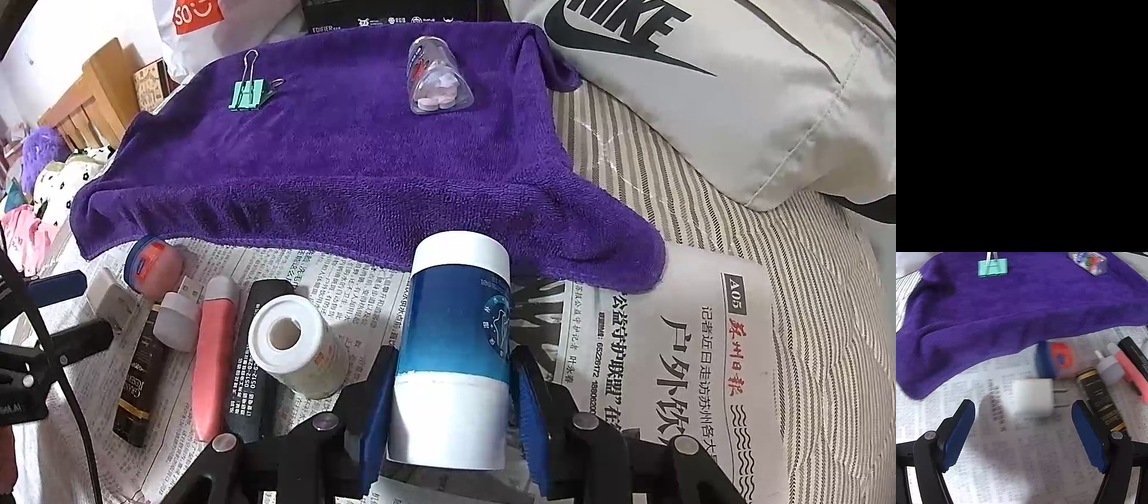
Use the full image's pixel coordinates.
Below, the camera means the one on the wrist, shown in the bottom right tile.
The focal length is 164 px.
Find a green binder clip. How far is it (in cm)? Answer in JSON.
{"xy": [992, 266], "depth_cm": 21.3}
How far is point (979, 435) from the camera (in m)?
0.118
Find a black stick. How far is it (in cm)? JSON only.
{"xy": [1142, 367], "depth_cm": 14.2}
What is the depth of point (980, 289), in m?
0.202
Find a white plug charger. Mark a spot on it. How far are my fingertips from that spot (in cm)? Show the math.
Where the fingertips would meet: pixel (1023, 402), depth ≈ 13.1 cm
White plug charger: pixel (1033, 397), depth ≈ 11.4 cm
Forward = object depth - fingertip depth = 11.4 - 13.1 = -1.7 cm
Right of the fingertips ≈ 0.7 cm
Down from the fingertips ≈ -0.8 cm
Distance = sqrt(forward^2 + right^2 + down^2) = sqrt((-1.7)^2 + 0.7^2 + (-0.8)^2) = 2.0 cm
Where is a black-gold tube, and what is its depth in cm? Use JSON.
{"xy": [1101, 398], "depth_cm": 12.6}
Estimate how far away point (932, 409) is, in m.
0.126
